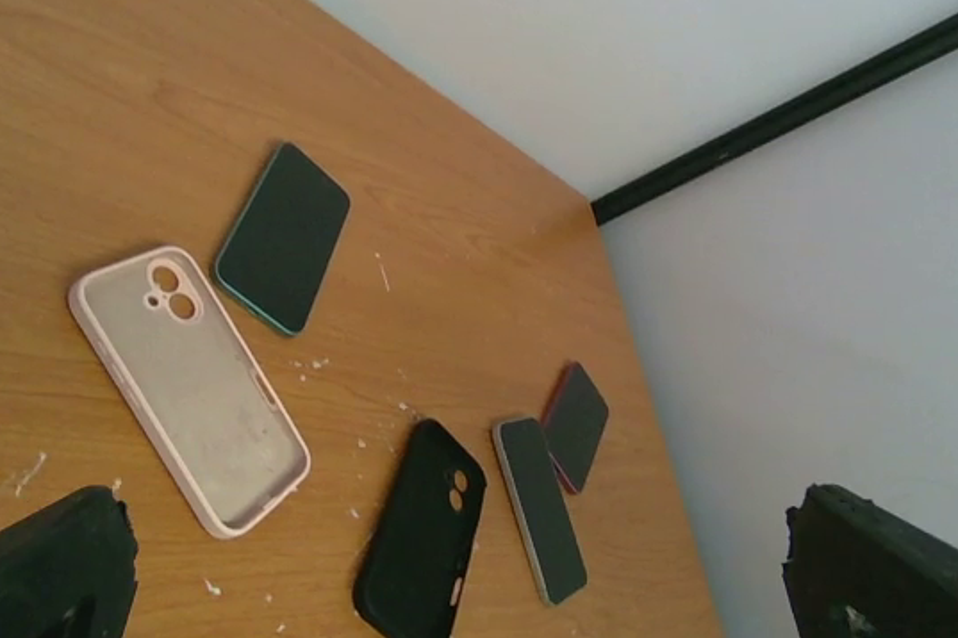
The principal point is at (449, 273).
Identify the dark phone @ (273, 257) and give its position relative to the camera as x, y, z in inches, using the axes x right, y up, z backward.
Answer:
(-4.4, 0.4, -17.7)
